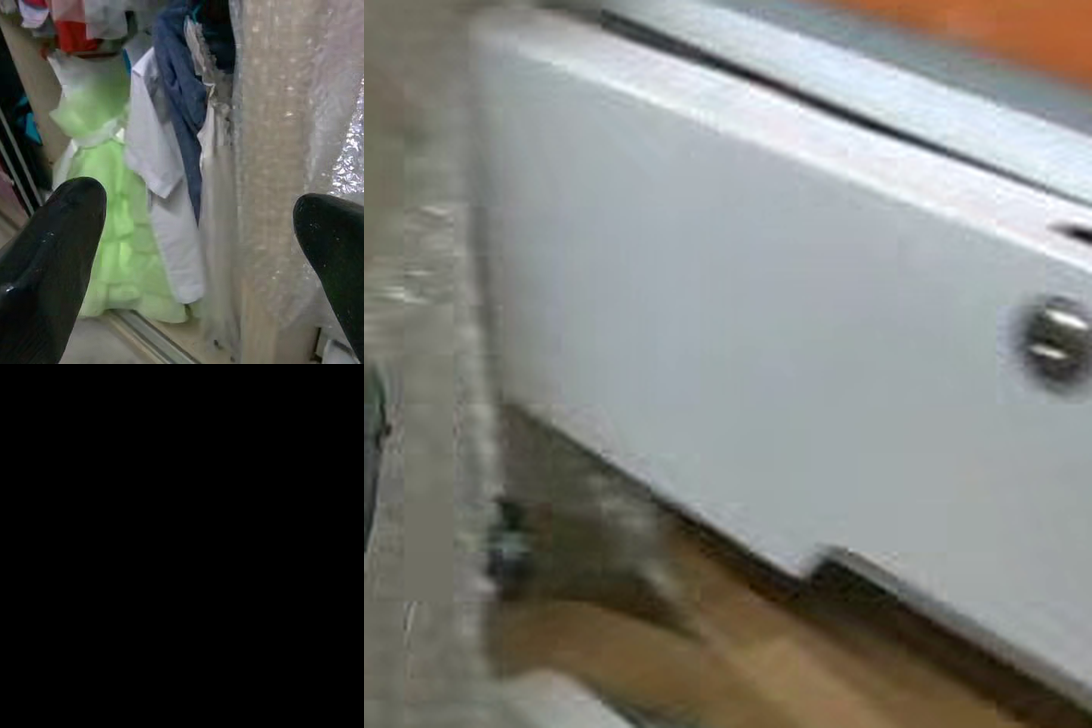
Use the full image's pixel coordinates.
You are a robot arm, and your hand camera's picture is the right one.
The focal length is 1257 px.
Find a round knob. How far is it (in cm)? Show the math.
Position in the image: (1062, 340)
Edge pixels: (1027, 311), (1090, 375)
Size in pixels = sqrt((1090 - 1027)^2 + (375 - 311)^2) = 90 px
Physical size: about 2.0 cm
Depth = focal length * physical size / size in pixels = 1257 * 2.0 / 90 = 27.9 cm
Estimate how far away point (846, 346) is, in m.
0.326
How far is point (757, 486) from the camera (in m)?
0.371
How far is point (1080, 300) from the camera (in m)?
0.275
